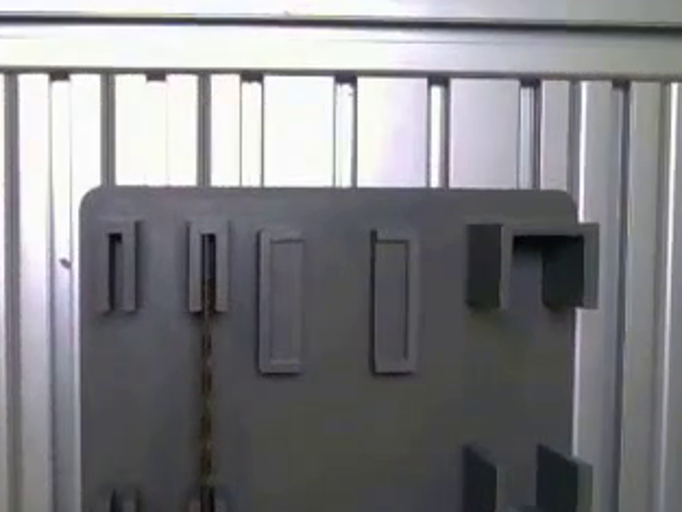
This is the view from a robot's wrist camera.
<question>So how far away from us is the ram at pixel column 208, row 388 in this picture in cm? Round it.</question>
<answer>Around 35cm.</answer>
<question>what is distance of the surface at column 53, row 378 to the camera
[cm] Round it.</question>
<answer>Around 35cm.</answer>
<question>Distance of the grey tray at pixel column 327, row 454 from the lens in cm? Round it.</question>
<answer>Around 36cm.</answer>
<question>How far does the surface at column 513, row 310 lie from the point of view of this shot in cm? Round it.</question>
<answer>Around 37cm.</answer>
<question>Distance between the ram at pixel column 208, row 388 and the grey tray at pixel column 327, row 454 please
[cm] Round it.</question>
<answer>Around 6cm.</answer>
